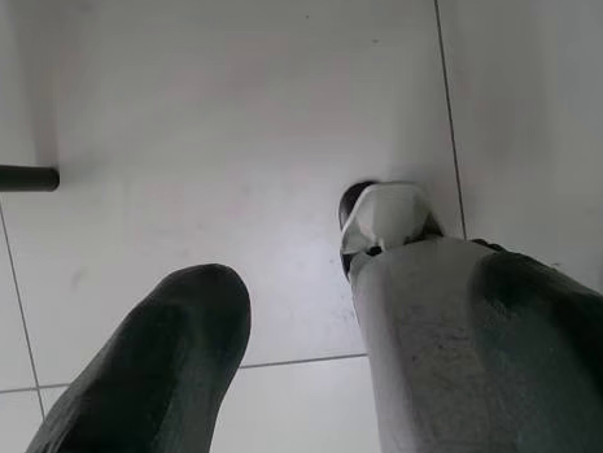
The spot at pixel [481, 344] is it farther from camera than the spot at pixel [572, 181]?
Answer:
No
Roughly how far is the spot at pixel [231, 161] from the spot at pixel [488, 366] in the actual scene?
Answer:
22 inches
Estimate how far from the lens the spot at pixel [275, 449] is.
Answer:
26 inches
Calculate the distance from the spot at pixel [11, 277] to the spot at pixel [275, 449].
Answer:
16 inches
